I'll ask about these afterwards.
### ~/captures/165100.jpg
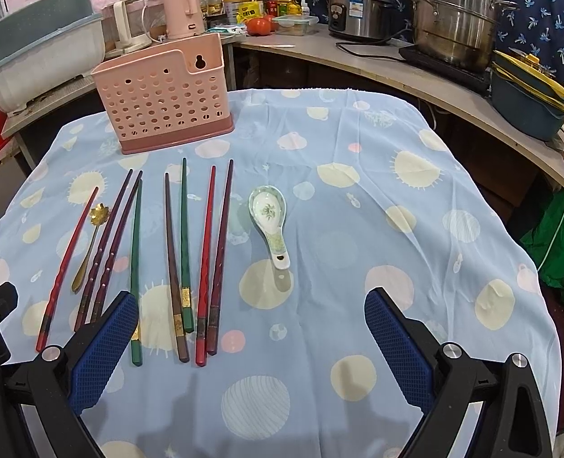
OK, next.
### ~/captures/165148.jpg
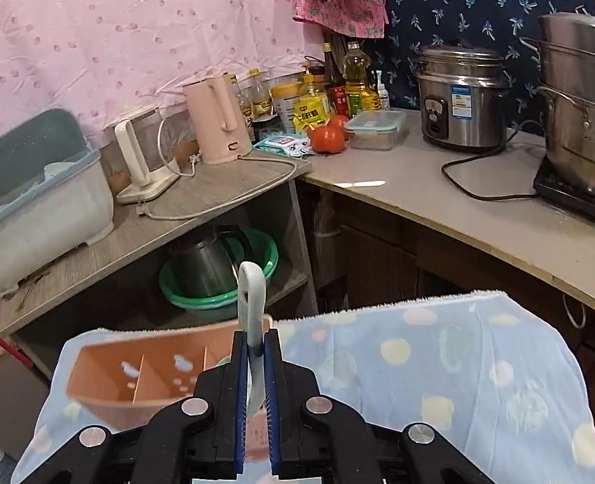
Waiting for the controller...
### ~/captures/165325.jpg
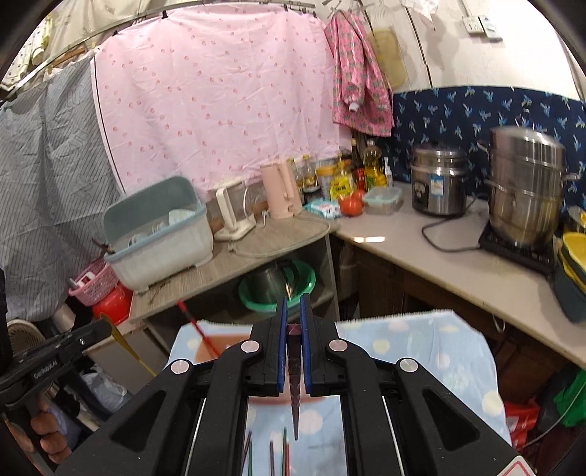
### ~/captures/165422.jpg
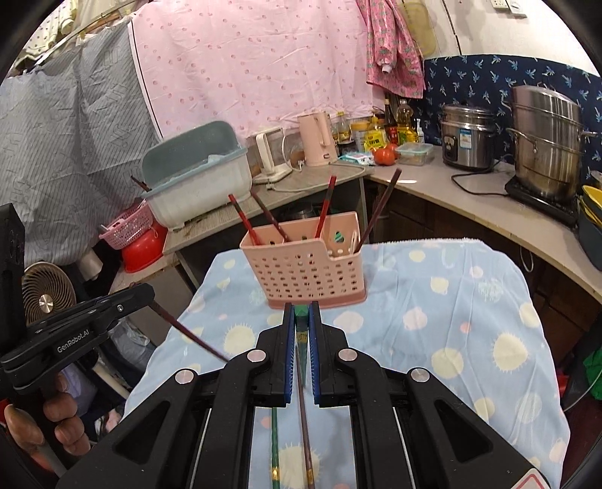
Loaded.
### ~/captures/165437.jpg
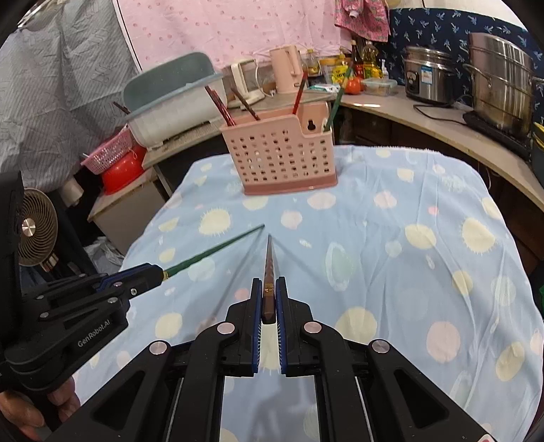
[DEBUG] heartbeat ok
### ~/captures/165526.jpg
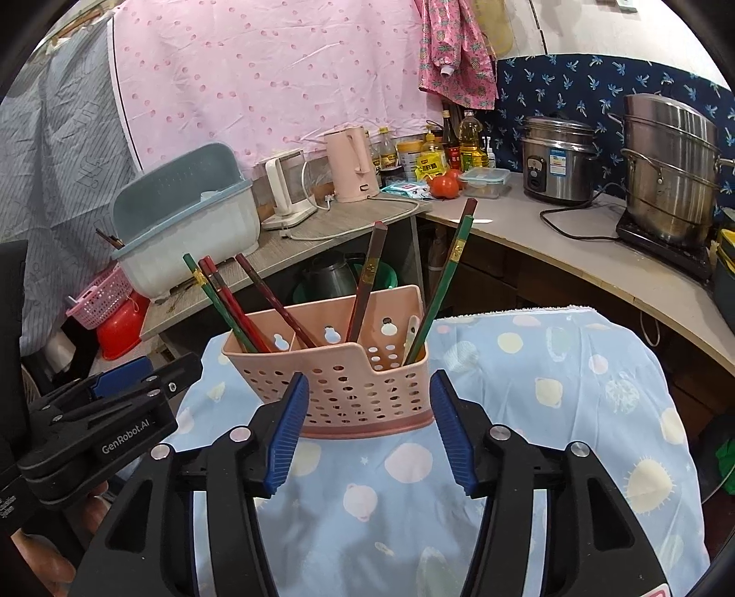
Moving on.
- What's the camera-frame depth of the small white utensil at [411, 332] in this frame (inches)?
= 11.0
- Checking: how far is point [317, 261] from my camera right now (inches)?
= 33.3
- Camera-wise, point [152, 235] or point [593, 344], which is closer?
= point [593, 344]
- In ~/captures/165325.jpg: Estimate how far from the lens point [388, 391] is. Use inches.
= 2.4
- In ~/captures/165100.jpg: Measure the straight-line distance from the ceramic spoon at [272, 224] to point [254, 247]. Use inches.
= 1.2
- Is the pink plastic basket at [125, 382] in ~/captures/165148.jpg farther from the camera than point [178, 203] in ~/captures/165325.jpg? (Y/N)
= N
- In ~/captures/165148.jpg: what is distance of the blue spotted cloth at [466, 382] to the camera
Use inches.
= 11.4
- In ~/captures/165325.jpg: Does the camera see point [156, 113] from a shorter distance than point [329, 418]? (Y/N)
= N
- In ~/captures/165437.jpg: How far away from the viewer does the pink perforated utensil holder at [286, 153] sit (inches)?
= 14.2
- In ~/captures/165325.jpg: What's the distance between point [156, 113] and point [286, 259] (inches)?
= 32.7
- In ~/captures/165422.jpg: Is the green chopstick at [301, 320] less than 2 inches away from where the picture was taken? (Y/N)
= N
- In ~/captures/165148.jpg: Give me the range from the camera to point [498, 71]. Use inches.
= 24.1
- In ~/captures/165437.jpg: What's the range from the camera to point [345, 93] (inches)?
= 33.9
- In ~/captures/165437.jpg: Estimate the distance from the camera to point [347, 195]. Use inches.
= 14.2
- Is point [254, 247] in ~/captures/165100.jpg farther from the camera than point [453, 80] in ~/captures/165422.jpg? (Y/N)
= N
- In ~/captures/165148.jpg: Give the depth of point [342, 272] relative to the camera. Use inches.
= 43.1
